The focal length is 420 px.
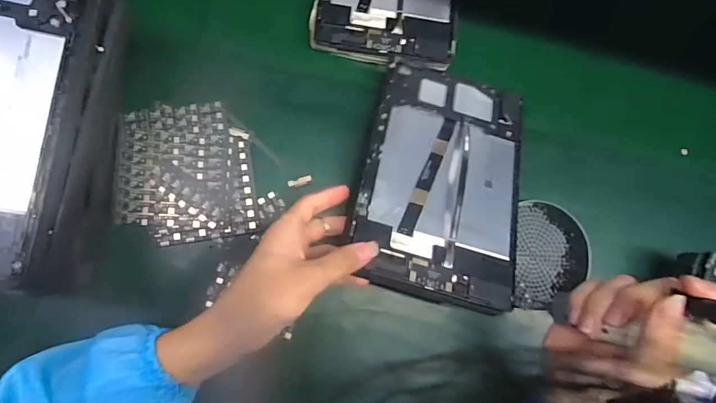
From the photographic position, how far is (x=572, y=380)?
35.7 centimetres

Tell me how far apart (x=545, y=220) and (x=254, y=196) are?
0.31 meters

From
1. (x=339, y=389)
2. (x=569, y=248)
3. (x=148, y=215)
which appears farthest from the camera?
(x=339, y=389)

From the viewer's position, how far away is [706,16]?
0.77m

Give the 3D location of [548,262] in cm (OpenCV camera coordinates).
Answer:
(20.3, 6.6, 45.9)

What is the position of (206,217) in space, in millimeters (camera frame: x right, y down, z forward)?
(-152, 16, 408)

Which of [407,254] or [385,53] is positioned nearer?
[407,254]

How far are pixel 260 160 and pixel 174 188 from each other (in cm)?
9.0

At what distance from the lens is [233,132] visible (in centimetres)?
43.2

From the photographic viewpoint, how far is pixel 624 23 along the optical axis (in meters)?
0.91

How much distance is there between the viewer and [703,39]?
0.77 meters

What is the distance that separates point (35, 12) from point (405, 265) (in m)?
0.34

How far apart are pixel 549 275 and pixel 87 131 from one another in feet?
1.53

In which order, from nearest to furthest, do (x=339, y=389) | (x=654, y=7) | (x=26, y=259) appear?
(x=26, y=259)
(x=339, y=389)
(x=654, y=7)

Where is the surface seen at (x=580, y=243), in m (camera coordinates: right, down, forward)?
(0.235, 0.045, 0.457)

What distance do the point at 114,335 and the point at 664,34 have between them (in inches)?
40.15

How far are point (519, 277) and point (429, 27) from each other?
0.29 m

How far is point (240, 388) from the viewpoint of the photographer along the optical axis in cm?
50.3

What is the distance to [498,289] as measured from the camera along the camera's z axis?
358mm

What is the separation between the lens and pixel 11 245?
0.27m

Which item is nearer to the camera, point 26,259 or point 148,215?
point 26,259

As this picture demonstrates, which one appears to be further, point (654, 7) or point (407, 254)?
point (654, 7)

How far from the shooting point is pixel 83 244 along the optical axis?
351 millimetres
